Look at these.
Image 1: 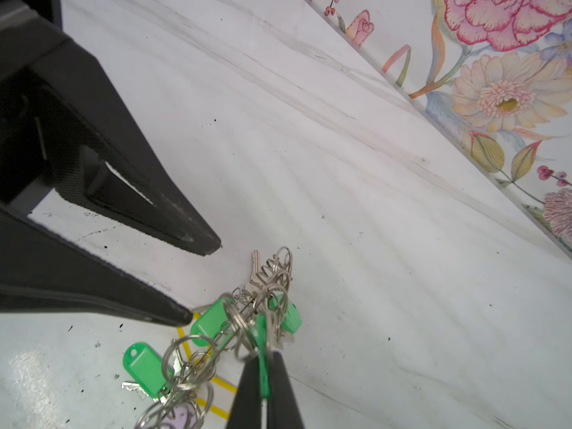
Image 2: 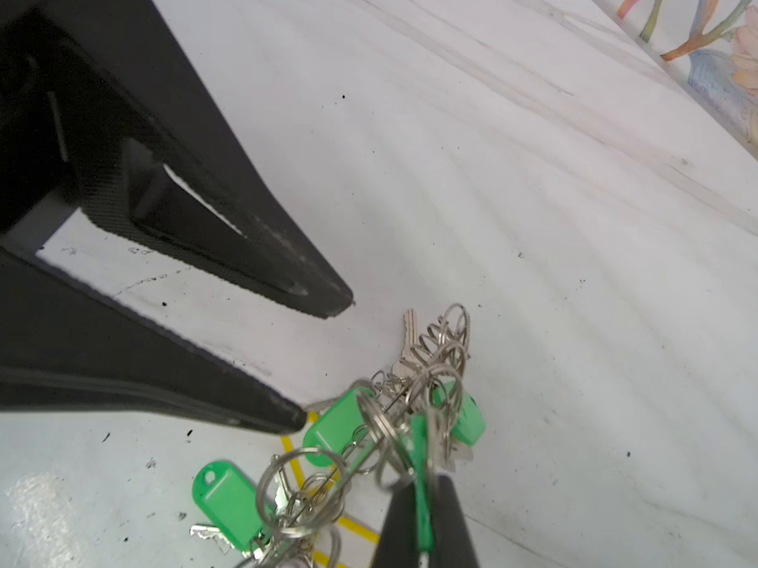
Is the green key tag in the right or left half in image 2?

Left.

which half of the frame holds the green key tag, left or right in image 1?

Left.

